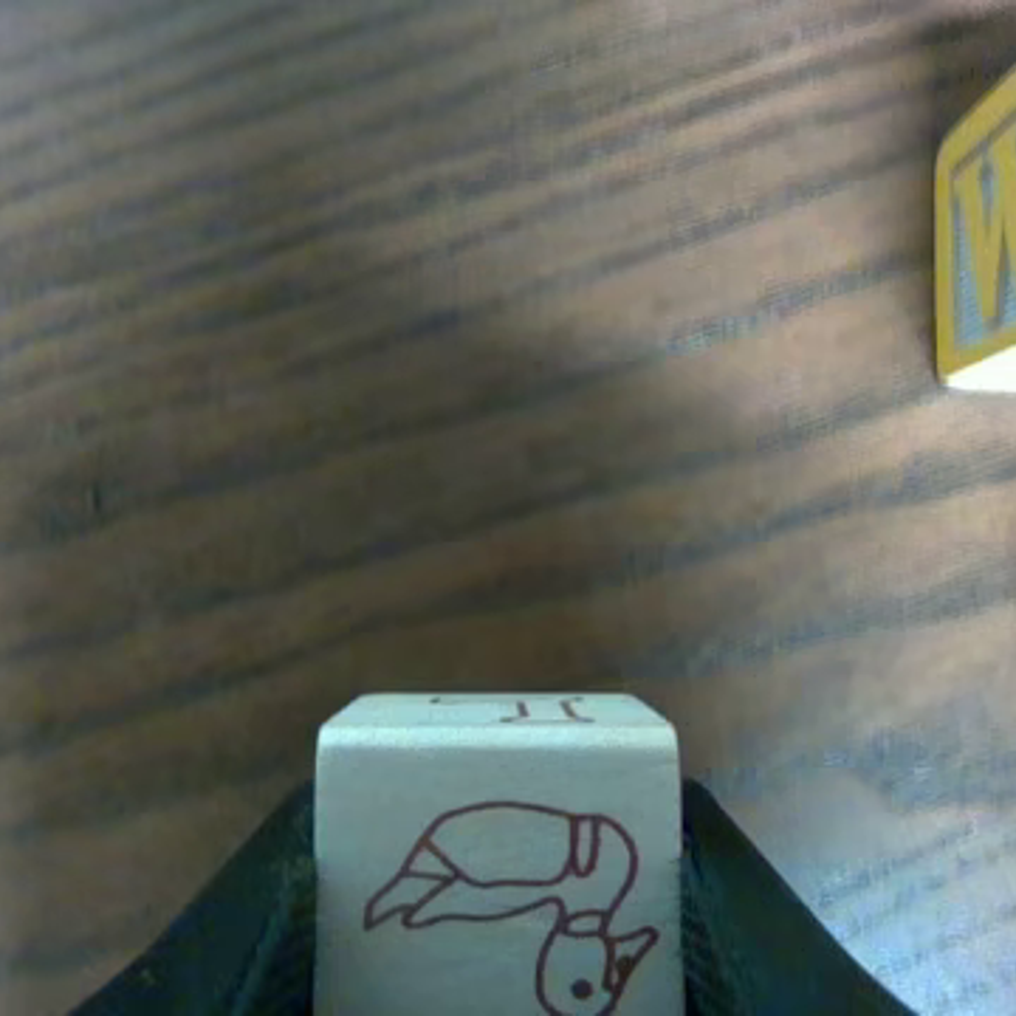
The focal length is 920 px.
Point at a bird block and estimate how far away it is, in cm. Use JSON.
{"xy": [495, 794], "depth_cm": 7.6}
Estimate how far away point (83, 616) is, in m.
0.107
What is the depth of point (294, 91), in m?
0.114
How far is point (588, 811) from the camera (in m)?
0.076
